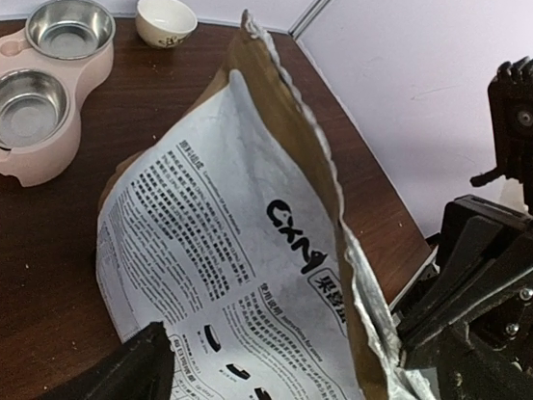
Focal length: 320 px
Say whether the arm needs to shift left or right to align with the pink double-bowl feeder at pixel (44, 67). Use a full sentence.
Measured against the claw, the pink double-bowl feeder at pixel (44, 67) lies left.
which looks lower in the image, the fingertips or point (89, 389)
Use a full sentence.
Point (89, 389) is lower in the image.
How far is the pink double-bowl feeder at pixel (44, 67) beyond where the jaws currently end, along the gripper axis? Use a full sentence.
Counting only the direction the gripper points, the pink double-bowl feeder at pixel (44, 67) is ahead of the jaw tips by 27.6 cm.
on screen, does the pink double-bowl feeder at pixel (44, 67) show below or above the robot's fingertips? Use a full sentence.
The pink double-bowl feeder at pixel (44, 67) appears above the robot's fingertips in the photo.
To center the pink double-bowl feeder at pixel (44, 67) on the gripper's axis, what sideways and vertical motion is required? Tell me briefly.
Shift 33.7 cm to the left and 8.8 cm up.
